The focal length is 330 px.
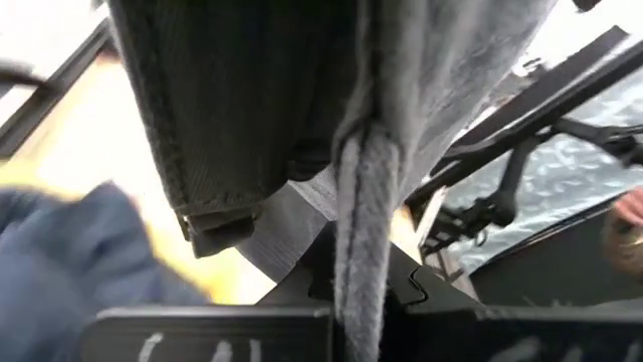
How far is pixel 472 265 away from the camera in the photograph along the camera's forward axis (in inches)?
101.61

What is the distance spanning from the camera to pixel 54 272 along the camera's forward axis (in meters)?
0.232

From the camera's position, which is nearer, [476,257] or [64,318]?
[64,318]

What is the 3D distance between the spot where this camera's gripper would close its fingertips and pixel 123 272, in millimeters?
262

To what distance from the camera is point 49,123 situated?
1.295 ft

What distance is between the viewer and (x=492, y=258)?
249.6 centimetres

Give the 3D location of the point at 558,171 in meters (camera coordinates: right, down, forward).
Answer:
(1.707, -0.091, 2.346)

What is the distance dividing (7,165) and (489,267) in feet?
9.078

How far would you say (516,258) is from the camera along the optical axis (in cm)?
237.3

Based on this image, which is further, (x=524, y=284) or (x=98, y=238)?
(x=524, y=284)

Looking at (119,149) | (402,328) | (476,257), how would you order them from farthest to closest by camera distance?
(476,257) > (119,149) > (402,328)

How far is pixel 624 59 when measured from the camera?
0.564 metres

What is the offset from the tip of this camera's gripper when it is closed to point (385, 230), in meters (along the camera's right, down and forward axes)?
(0.001, -0.011, -0.051)

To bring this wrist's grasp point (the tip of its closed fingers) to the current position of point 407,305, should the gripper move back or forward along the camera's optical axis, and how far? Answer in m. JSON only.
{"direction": "back", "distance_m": 0.051}

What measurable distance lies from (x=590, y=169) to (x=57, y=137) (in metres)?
2.832

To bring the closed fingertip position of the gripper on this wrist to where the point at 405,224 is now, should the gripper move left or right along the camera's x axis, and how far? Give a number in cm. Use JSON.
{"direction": "right", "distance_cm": 19.3}

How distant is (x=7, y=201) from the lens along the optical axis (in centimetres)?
26.6

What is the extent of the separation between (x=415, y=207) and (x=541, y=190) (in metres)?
2.060

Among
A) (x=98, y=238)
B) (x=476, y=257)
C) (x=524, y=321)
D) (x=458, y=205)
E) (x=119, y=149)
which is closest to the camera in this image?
(x=524, y=321)

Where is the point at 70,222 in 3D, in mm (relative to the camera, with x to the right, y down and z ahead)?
(-213, 33, 271)

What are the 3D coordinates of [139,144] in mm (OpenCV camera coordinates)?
(-266, -57, 465)

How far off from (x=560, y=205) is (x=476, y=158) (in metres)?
2.045

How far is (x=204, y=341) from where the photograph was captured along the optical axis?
3.5cm

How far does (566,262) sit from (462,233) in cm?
172.6

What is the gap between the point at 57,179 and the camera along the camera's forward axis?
14.66 inches

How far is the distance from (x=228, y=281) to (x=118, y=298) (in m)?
0.160

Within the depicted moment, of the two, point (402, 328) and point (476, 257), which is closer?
point (402, 328)
